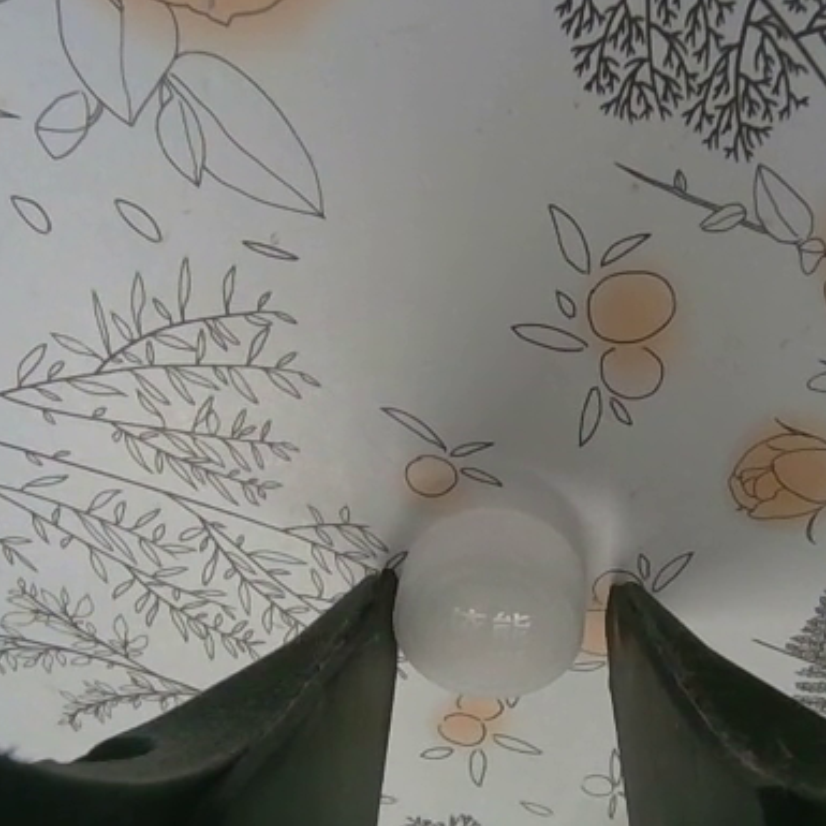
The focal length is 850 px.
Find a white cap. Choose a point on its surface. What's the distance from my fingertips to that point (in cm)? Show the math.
Where the fingertips would meet: at (500, 596), depth ≈ 14.9 cm
White cap: at (488, 599), depth ≈ 13.5 cm
Ahead = object depth − fingertip depth = 13.5 − 14.9 = -1.4 cm
Right of the fingertips ≈ -0.2 cm
Down from the fingertips ≈ -0.1 cm
Distance = √(ahead² + right² + down²) = √((-1.4)² + (-0.2)² + (-0.1)²) = 1.4 cm
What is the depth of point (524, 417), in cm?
13.2
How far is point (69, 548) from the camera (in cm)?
15.1
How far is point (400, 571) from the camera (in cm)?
15.0
